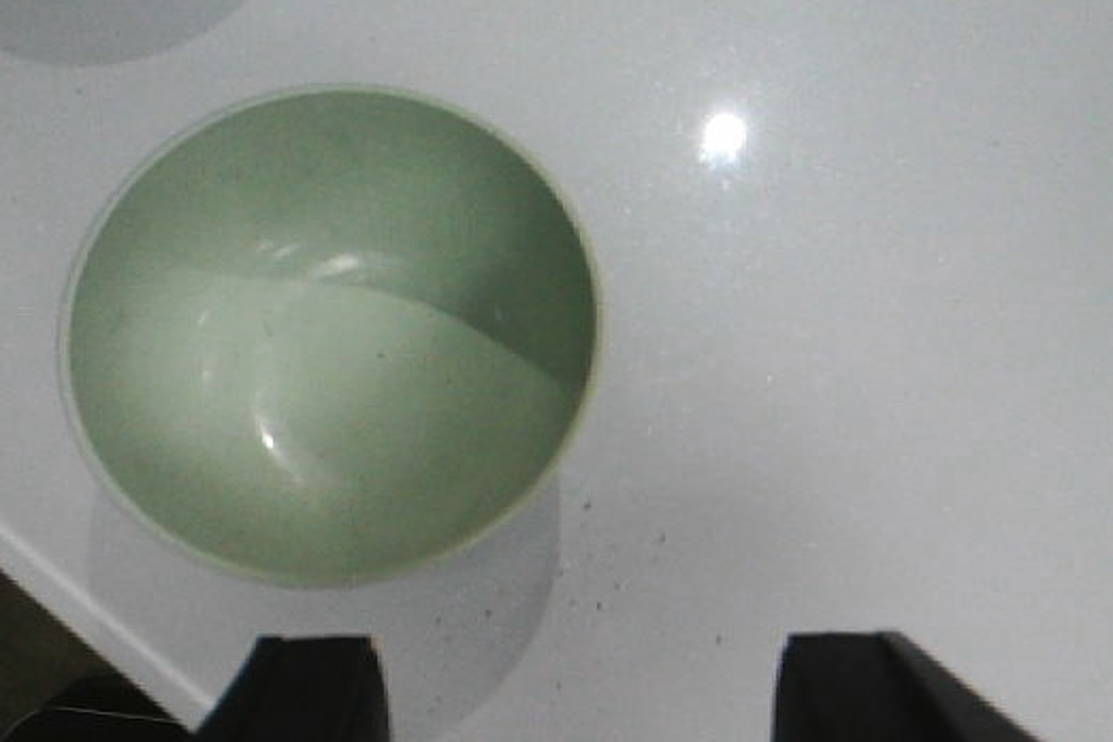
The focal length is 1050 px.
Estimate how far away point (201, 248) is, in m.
0.290
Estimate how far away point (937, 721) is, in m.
0.092
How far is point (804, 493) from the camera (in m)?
0.315
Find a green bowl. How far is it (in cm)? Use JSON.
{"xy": [329, 333], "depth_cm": 31.1}
